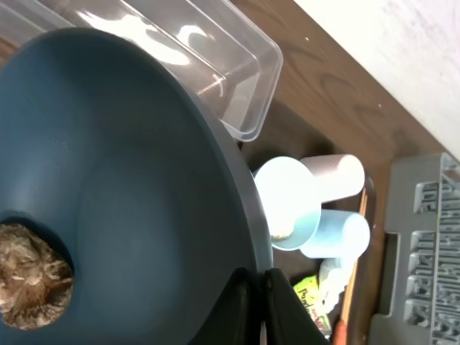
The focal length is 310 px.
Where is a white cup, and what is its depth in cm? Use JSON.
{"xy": [337, 171], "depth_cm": 41.9}
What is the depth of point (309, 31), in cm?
55.3
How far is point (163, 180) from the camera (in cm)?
12.8
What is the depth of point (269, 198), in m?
0.428
